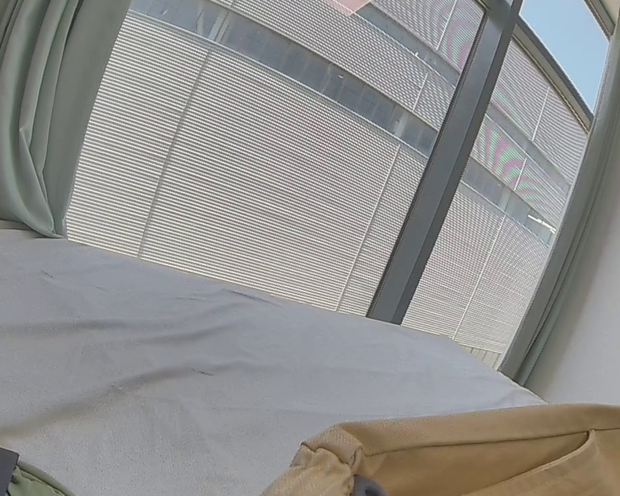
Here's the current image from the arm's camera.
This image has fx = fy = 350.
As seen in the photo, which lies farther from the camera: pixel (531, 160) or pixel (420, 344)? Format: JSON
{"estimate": "pixel (531, 160)"}
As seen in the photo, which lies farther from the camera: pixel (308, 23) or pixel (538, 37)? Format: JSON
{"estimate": "pixel (538, 37)"}
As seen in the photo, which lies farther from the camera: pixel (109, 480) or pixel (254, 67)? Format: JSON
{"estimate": "pixel (254, 67)"}
